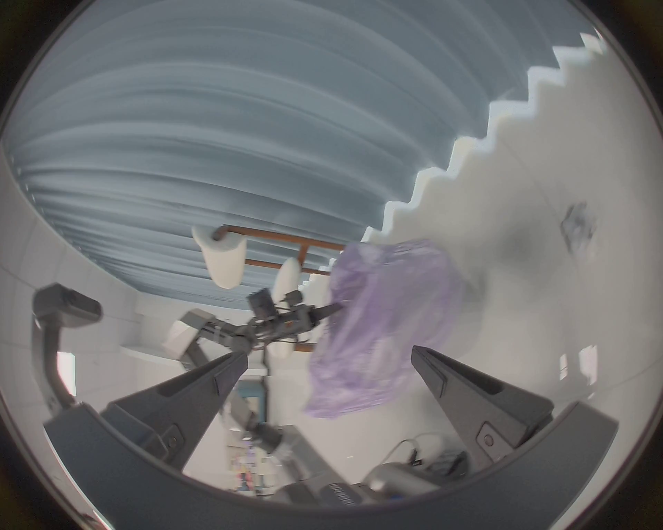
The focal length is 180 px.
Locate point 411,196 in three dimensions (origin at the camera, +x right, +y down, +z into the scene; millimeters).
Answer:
(337, -283, 671)

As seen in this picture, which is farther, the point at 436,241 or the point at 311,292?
the point at 311,292

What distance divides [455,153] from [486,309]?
1.718ft

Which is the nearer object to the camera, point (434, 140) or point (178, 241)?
point (434, 140)

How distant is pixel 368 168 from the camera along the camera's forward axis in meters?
0.568

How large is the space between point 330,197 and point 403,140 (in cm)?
33.6

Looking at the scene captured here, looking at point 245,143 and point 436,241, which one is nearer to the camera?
point 245,143

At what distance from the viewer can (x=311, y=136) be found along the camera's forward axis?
1.555 ft

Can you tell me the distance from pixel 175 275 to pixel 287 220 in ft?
5.628

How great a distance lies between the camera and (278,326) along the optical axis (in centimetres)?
38.7

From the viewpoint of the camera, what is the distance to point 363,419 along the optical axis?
68.0cm

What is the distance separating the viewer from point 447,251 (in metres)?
0.531

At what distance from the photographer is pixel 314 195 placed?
660 millimetres

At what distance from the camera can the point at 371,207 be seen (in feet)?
2.482

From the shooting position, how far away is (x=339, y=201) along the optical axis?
0.697 m

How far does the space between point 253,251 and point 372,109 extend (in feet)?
3.122

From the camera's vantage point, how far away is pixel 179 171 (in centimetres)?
48.0

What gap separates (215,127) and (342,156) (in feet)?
1.312

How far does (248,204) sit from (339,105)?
531mm

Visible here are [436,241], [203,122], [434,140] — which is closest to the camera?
[203,122]

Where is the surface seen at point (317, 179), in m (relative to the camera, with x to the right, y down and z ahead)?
(-0.048, -0.325, 0.642)

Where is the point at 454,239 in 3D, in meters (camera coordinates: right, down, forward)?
(0.398, -0.082, 0.498)

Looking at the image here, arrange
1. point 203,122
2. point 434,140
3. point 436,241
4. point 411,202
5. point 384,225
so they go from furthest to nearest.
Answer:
1. point 384,225
2. point 411,202
3. point 436,241
4. point 434,140
5. point 203,122
